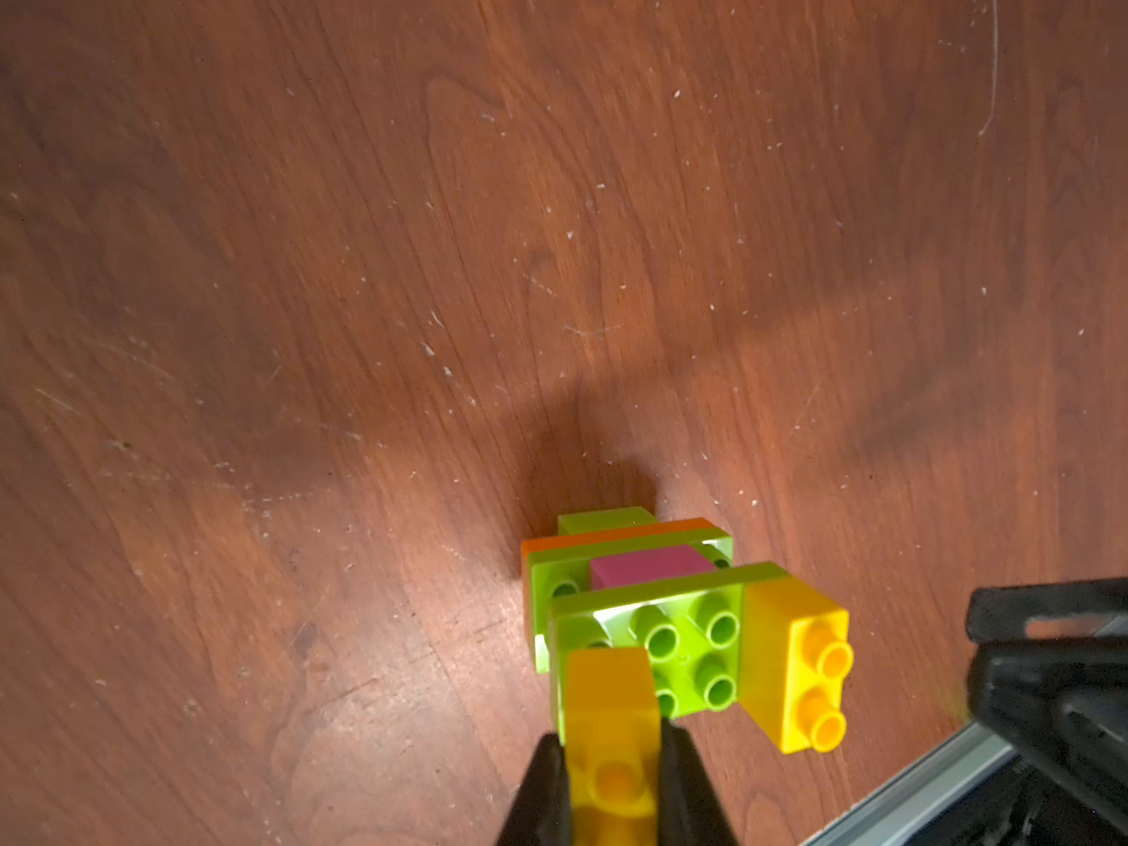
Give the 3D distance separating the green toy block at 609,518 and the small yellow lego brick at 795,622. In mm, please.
80mm

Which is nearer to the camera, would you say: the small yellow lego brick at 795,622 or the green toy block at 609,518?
the small yellow lego brick

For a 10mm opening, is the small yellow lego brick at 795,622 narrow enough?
no

